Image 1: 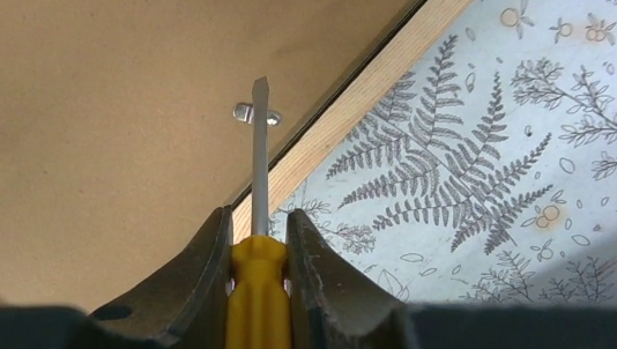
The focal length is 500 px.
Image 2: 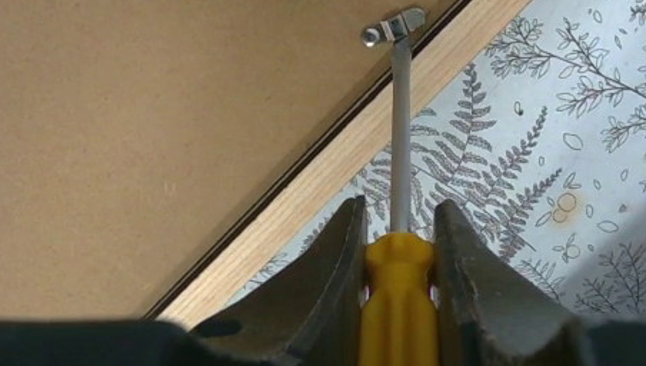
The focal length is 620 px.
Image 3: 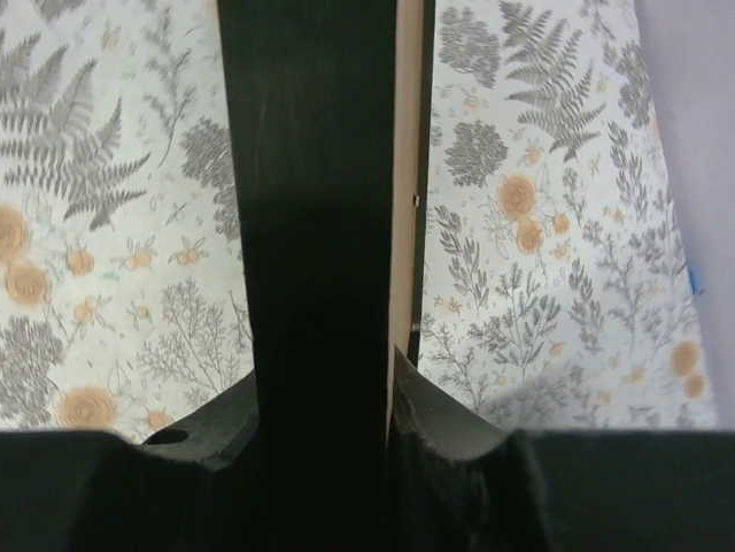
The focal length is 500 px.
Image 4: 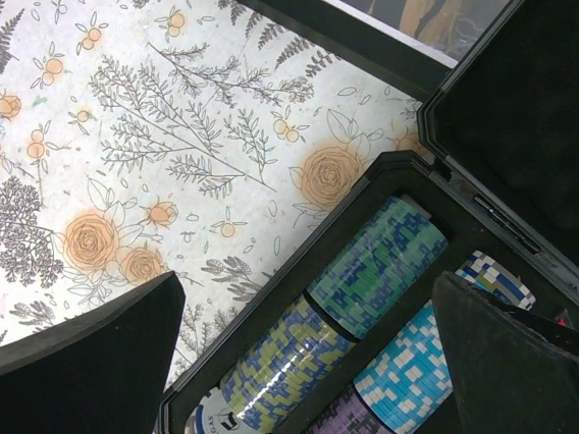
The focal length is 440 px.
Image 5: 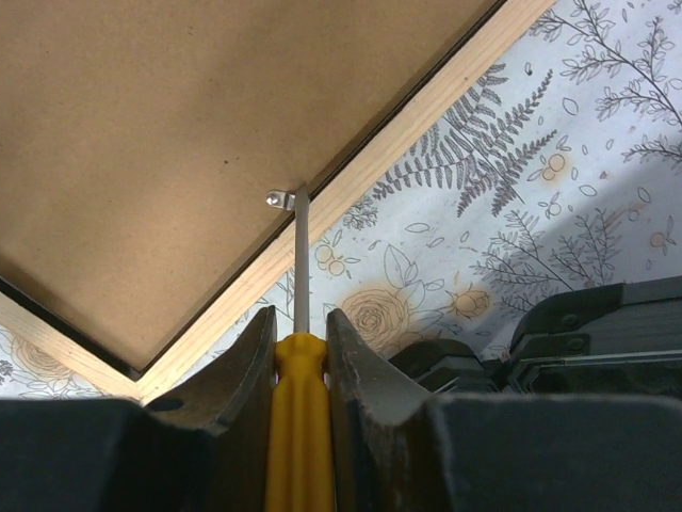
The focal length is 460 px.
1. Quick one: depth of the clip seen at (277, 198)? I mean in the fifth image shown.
21.3 cm
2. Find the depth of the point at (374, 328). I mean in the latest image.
25.6 cm
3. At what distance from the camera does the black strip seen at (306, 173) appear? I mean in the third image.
6.8 cm
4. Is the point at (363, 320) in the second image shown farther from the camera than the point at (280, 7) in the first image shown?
no
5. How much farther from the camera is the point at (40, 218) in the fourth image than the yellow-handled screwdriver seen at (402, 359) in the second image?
20.9 cm
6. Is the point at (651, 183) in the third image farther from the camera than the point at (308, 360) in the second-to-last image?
yes
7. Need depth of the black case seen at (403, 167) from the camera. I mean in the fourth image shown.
23.3 cm
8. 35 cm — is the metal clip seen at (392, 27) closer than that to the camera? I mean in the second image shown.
yes
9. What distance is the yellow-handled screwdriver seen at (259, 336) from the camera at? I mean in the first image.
10.4 cm
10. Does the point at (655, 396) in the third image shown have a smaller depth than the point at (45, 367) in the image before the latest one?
no
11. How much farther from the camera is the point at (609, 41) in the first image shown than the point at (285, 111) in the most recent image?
4.6 cm
